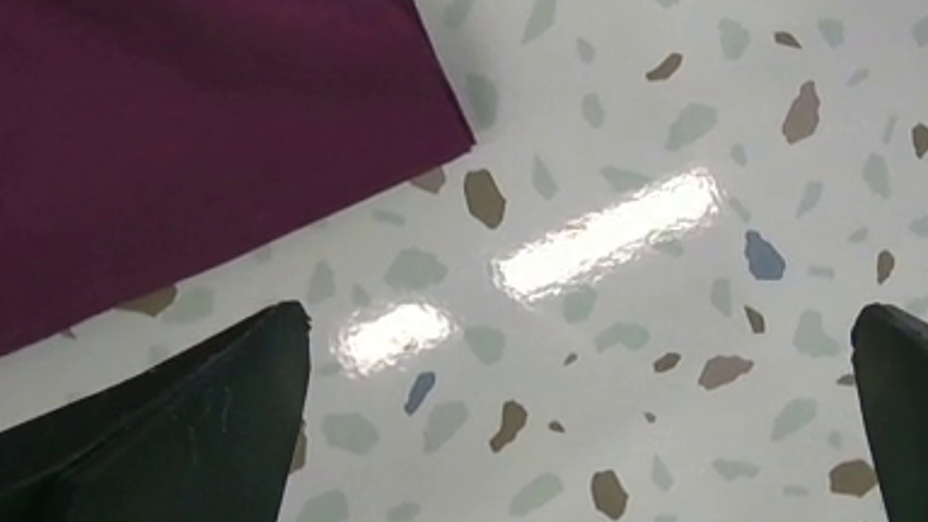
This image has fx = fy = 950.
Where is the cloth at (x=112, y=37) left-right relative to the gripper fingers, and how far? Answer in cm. left 14.1cm
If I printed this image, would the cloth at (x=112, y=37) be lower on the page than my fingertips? no
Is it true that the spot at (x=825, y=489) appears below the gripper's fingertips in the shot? yes
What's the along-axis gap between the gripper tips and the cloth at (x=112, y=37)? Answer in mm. 139mm
